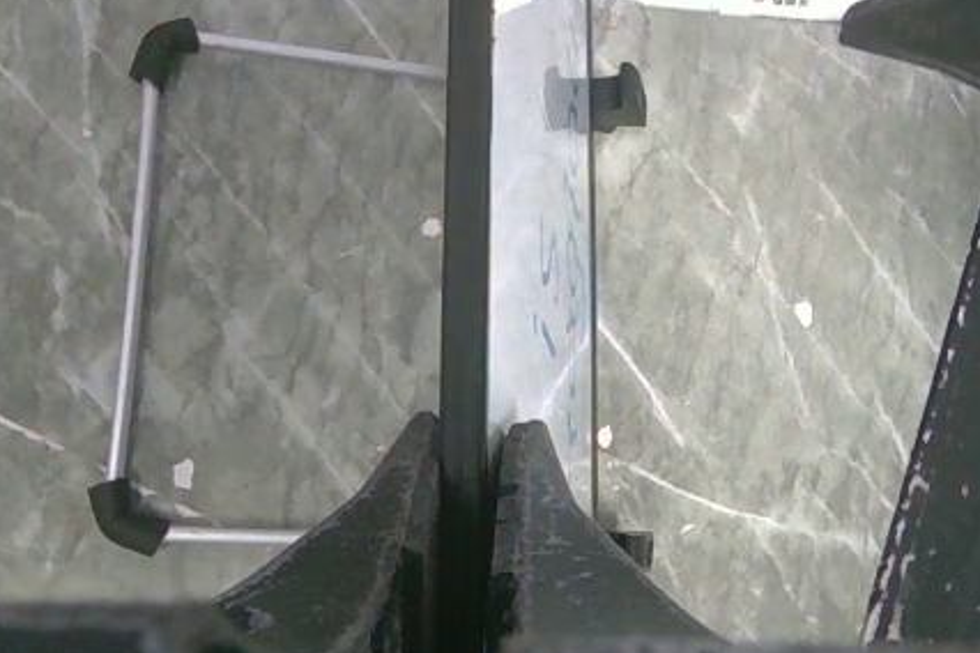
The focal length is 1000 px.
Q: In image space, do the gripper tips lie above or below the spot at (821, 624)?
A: In the 2D image, the gripper tips are above the spot at (821, 624).
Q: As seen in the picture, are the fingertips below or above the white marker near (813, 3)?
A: In the picture, the fingertips are below the white marker near (813, 3).
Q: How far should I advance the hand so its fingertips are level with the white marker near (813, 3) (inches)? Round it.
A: Roughly 6 inches ahead of the tips.
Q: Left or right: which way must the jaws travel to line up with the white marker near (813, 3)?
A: Right.
